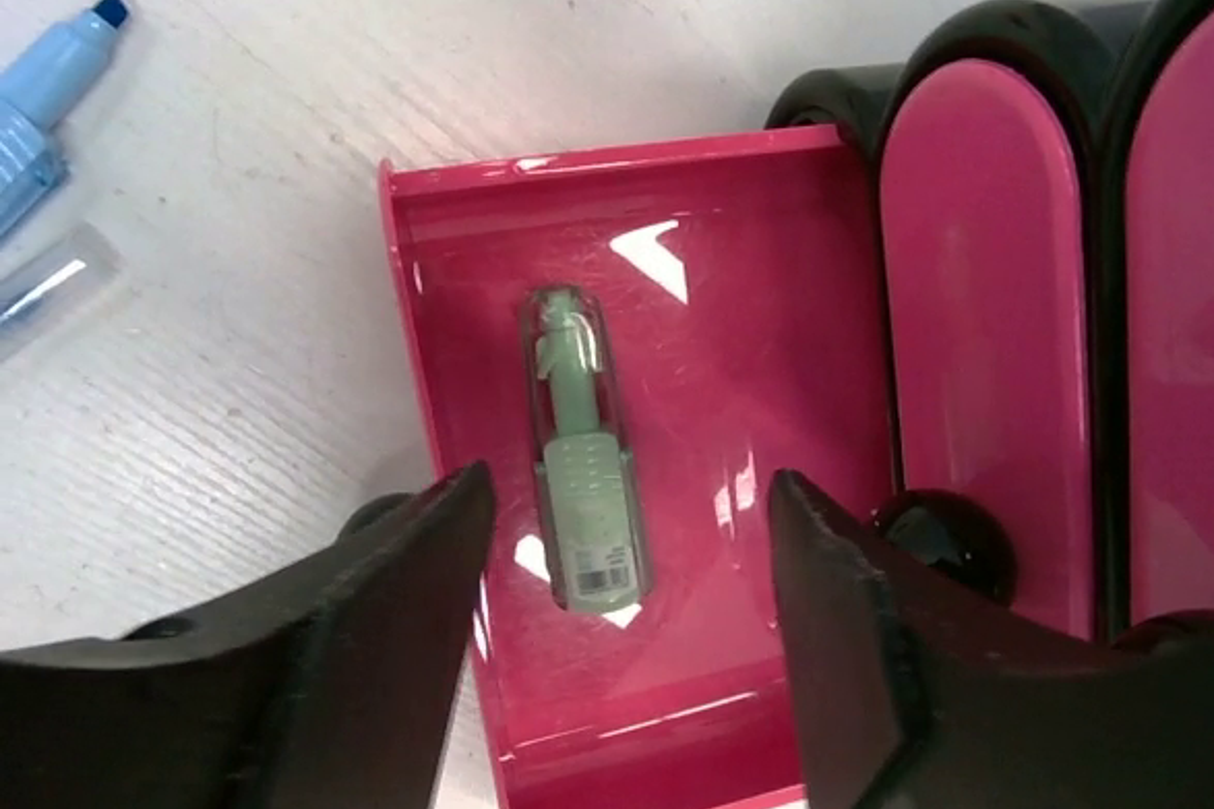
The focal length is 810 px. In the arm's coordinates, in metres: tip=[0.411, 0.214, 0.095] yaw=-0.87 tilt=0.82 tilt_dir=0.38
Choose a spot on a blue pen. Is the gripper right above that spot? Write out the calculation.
Blue pen: pixel (63, 65)
Spot straight below the gripper: (568, 438)
Error right in the picture: about -0.104 m
Error up in the picture: about 0.081 m
Picture right, in the arm's axes = (cos(yaw), sin(yaw)) = (cos(-0.87), sin(-0.87)) = (0.645, -0.764)
Picture up, in the arm's axes = (-sin(yaw), cos(yaw)) = (0.764, 0.645)
Move = error right * picture right + error up * picture up = -0.104 * (0.645, -0.764) + 0.081 * (0.764, 0.645) = (-0.005, 0.132) m
New position = tip + move = (0.411, 0.214) + (-0.005, 0.132) = (0.406, 0.346) m
Length of the move = sqrt((-0.005)^2 + 0.132^2) = 0.132 m
Lined up (within 0.02 m)? 0.132 >= 0.02, so no
